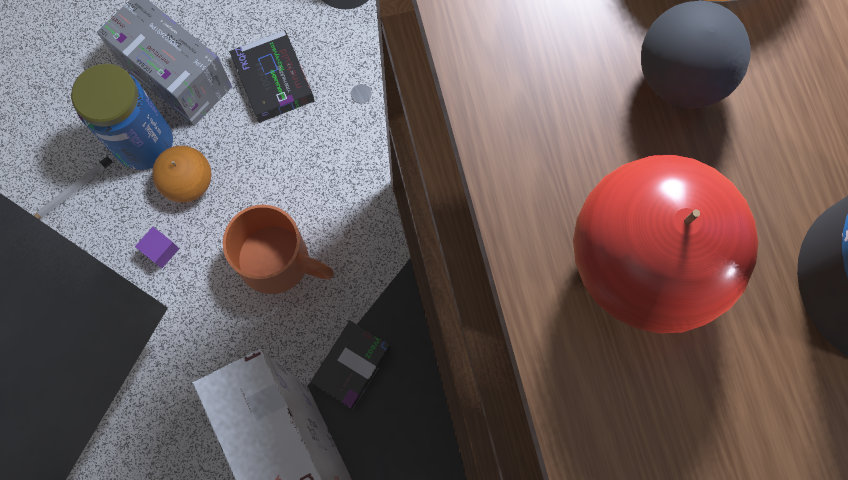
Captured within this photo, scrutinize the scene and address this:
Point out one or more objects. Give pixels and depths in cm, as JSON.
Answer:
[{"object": "cube", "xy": [157, 247], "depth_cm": 93.4}, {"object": "box", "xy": [166, 59], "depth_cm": 93.5}]

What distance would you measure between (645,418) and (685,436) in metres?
0.017

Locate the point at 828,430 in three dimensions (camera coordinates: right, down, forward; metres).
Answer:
(0.160, 0.075, 0.350)

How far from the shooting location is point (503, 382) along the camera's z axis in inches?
21.29

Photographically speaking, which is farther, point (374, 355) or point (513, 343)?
point (374, 355)

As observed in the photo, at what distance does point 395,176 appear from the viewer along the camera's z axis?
925 millimetres

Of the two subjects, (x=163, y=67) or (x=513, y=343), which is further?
(x=163, y=67)

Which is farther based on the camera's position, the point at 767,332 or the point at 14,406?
the point at 14,406

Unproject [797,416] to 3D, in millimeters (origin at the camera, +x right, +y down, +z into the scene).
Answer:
(148, 70, 352)

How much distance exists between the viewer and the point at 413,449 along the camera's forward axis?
91.0 centimetres

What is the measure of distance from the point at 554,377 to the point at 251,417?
0.329m

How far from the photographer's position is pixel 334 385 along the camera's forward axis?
900 millimetres

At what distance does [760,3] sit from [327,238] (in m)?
0.632

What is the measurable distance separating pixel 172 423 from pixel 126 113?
1.043 ft

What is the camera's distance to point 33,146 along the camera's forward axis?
992mm

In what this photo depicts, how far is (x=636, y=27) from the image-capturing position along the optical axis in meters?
0.395

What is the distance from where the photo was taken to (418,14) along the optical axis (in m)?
0.402

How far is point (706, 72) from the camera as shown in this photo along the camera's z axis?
34.9cm
